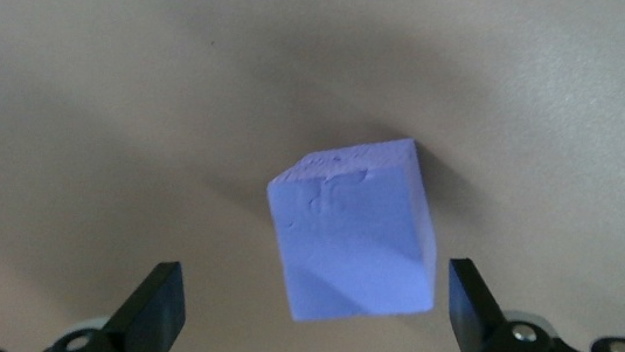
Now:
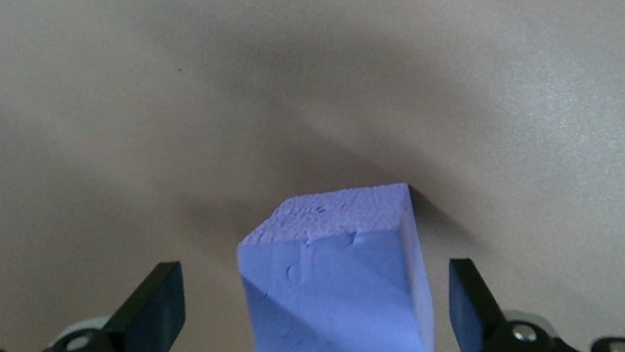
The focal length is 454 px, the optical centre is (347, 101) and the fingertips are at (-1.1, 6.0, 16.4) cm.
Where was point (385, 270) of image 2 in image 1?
[392, 201]
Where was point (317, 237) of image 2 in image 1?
[334, 175]
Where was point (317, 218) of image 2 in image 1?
[334, 164]
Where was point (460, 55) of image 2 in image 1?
[460, 25]
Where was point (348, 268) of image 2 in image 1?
[360, 200]
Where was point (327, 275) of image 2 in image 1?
[343, 207]
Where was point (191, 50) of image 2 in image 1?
[223, 25]
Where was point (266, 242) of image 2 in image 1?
[292, 180]
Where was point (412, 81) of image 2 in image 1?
[418, 49]
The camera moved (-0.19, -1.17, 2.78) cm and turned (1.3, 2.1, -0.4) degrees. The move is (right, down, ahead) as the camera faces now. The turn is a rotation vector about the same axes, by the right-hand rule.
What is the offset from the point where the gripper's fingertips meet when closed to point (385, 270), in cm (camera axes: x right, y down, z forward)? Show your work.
In image 1: (392, 201)
Lens distortion: small
With the camera's turn undone = (392, 201) rotated by (-1.3, -2.1, 0.4) degrees = (375, 212)
Disparity in y = 212 - 270 = -58 px
Pixels from centre = 212 - 101 = 111 px
Depth = (focal length · move down - pixels from centre · move ahead) / disparity = (454 · (-1.17) - 111 · 2.78) / (-58) = (-531.18 - 308.58) / (-58) = -839.76 / (-58) = 14.5 cm
Right of the camera = (x - centre x) · depth / focal length = (385 - 347) · 14.5 / 454 = 1.2 cm
Down from the camera = (y - centre y) · depth / focal length = (270 - 101) · 14.5 / 454 = 5.4 cm
From the fingertips = (right, down, depth) - fingertips = (1.2, 5.4, 14.5) - (-1.1, 6.0, 16.4) = (2.3, -0.6, -1.9) cm
Would the fingertips close on that exact spot? maybe
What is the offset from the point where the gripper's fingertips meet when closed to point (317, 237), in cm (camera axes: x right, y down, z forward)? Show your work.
In image 1: (334, 175)
Lens distortion: small
With the camera's turn undone = (334, 175) rotated by (-1.3, -2.1, 0.4) degrees = (317, 186)
Disparity in y = 186 - 237 = -51 px
Pixels from centre = 186 - 101 = 85 px
Depth = (focal length · move down - pixels from centre · move ahead) / disparity = (454 · (-1.17) - 85 · 2.78) / (-51) = (-531.18 - 236.3) / (-51) = -767.48 / (-51) = 15.0 cm
Right of the camera = (x - centre x) · depth / focal length = (317 - 347) · 15.0 / 454 = -1.0 cm
Down from the camera = (y - centre y) · depth / focal length = (237 - 101) · 15.0 / 454 = 4.5 cm
From the fingertips = (right, down, depth) - fingertips = (-1.0, 4.5, 15.0) - (-1.1, 6.0, 16.4) = (0.1, -1.5, -1.4) cm
Would the fingertips close on that exact spot? maybe
